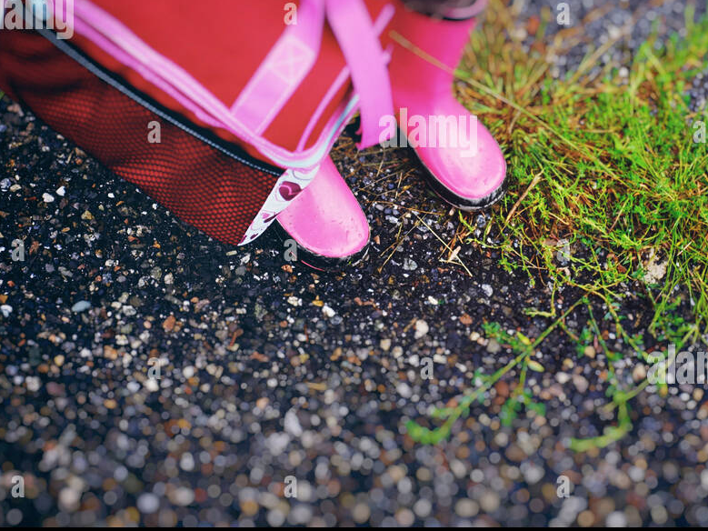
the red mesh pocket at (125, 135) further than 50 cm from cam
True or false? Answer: True.
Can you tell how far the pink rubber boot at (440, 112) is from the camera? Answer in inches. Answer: ~30.5 in.
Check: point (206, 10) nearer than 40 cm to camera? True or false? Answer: False.
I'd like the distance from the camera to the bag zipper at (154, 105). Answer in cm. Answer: ~61.5 cm.
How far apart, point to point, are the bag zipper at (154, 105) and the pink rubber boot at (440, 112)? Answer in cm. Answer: ~26.0 cm.
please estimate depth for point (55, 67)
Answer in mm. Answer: ~621 mm.
